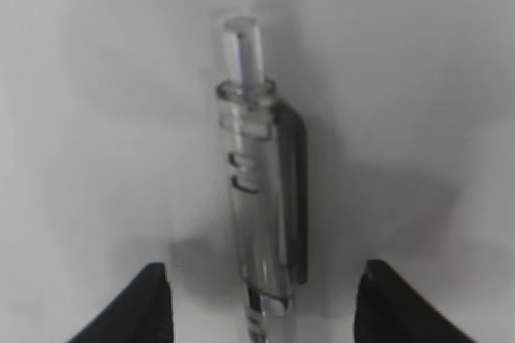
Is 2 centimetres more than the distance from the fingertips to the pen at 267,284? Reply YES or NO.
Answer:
YES
